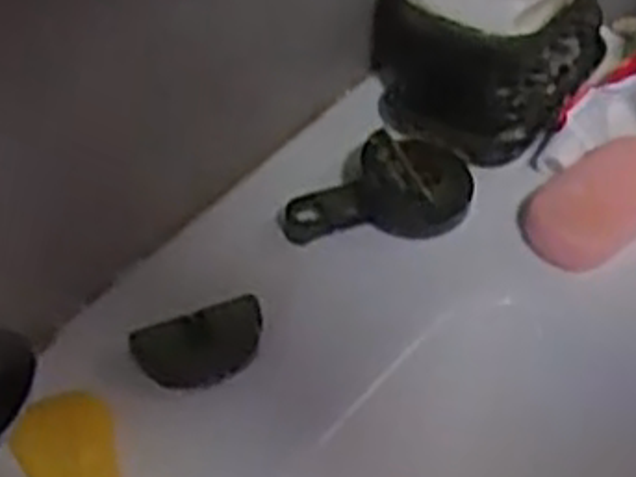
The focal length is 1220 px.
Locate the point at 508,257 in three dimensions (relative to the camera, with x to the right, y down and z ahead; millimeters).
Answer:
(92, 9, 585)

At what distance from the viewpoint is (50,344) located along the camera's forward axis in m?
0.533

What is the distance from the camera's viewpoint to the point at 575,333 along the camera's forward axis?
0.560 meters

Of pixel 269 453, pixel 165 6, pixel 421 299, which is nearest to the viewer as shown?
pixel 269 453

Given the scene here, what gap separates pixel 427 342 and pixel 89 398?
0.499ft

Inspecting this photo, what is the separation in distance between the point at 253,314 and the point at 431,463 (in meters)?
0.101

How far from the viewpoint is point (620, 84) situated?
63.8 centimetres

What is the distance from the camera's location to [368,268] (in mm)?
578

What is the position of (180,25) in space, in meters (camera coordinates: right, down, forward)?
(-0.072, -0.111, 0.638)

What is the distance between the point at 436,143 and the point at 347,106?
54 millimetres

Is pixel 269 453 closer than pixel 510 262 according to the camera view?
Yes

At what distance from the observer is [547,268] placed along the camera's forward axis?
22.77 inches

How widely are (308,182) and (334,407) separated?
0.116 metres

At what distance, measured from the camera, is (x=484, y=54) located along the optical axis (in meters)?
0.603

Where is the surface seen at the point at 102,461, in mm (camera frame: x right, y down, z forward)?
(-85, 88, 486)

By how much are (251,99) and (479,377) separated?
0.671 ft

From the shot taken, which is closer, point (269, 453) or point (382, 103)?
point (269, 453)

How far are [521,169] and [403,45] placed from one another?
0.287 feet

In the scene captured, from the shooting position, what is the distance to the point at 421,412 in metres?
0.531

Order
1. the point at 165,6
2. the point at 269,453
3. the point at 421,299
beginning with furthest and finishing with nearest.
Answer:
the point at 165,6, the point at 421,299, the point at 269,453

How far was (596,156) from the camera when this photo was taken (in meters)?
0.595

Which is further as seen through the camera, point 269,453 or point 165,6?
point 165,6

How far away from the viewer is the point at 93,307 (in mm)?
543
